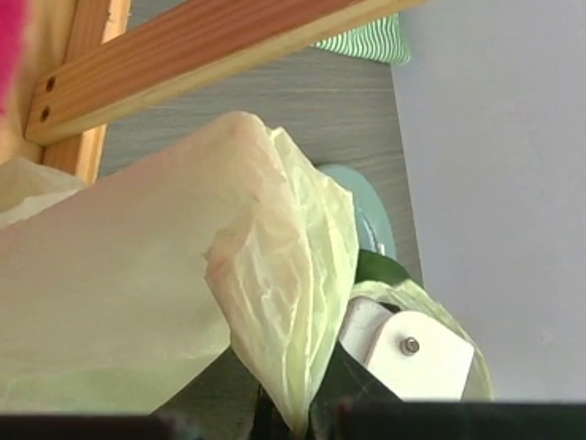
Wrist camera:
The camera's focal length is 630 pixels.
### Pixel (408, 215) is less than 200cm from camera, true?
Yep

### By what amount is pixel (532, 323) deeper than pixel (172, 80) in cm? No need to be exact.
~47cm

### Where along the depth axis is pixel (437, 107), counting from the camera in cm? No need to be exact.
~85cm

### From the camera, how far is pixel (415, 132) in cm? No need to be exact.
~87cm

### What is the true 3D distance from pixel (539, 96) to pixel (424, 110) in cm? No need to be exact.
~15cm

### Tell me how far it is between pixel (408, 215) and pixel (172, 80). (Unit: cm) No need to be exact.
~56cm

